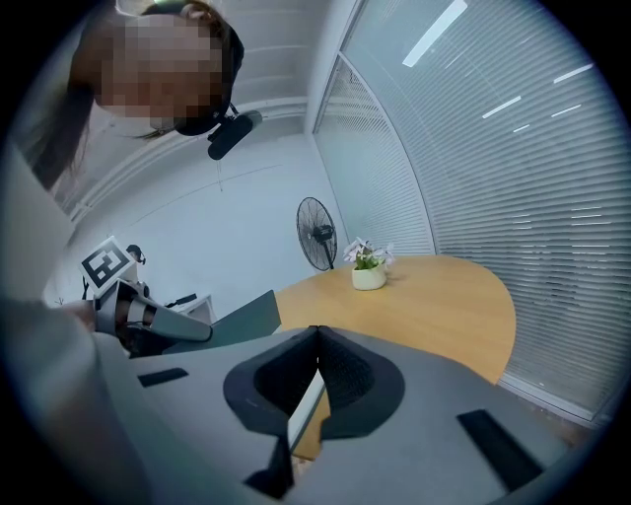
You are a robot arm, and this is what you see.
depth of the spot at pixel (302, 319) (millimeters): 459
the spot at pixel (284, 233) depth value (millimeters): 1871
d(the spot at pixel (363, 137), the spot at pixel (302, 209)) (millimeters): 891
